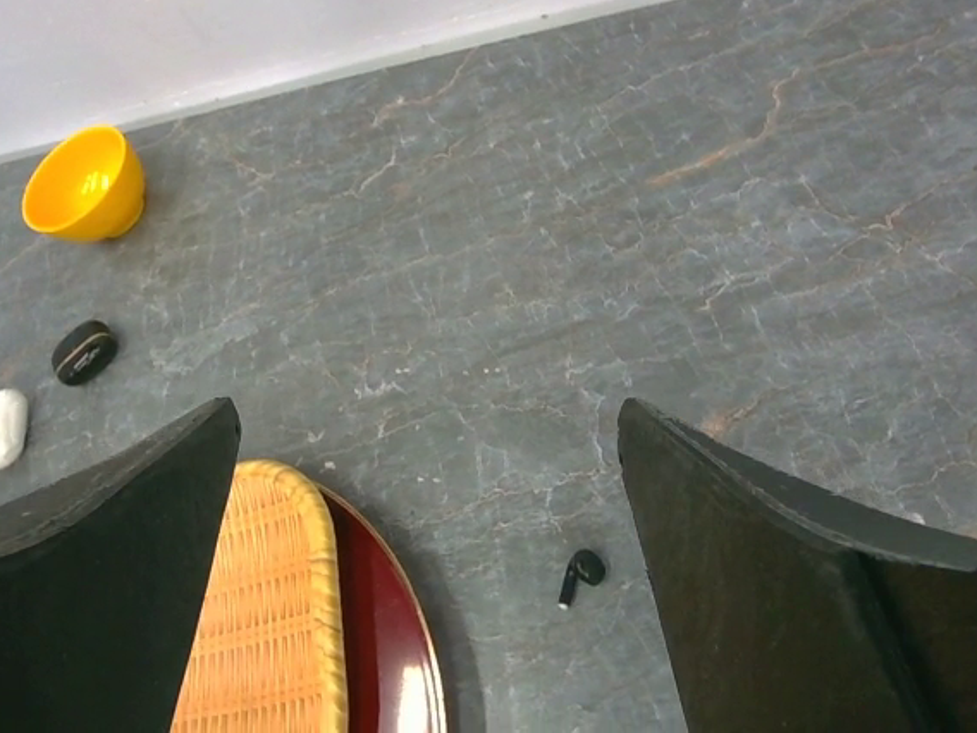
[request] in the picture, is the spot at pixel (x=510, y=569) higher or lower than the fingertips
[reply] lower
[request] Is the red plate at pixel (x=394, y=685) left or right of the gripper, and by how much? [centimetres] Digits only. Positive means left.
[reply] 1.9
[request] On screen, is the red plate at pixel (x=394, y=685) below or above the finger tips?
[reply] below
